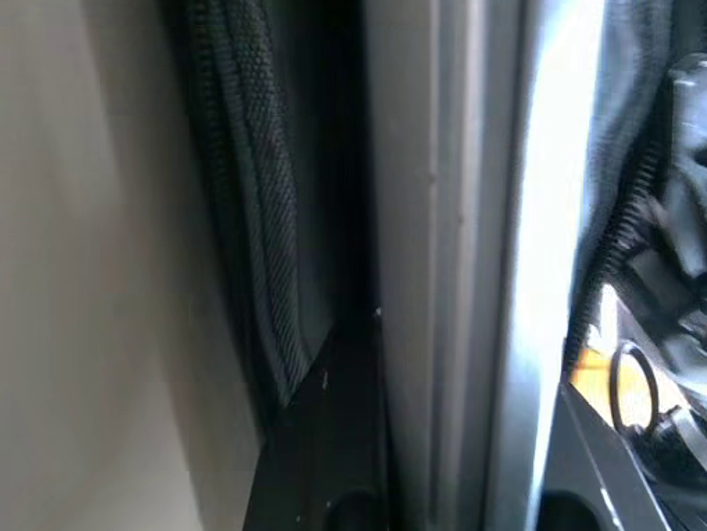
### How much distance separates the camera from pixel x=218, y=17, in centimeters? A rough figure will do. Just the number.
7

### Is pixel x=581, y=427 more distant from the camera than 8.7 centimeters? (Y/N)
N

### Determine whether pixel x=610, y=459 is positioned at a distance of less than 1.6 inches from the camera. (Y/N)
N

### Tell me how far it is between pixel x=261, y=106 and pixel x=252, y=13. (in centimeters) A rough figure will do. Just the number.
1

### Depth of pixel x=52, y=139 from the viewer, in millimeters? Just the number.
73

